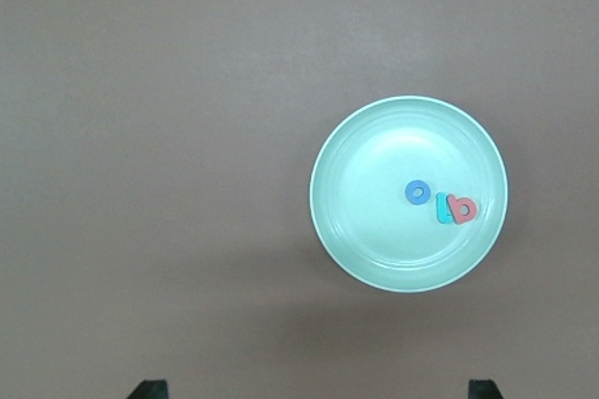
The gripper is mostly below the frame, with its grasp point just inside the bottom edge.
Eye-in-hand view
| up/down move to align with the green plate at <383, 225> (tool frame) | 0.3 centimetres up |
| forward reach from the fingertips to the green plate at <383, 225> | 36.6 centimetres |
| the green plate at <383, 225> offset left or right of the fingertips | 4.3 centimetres to the right |
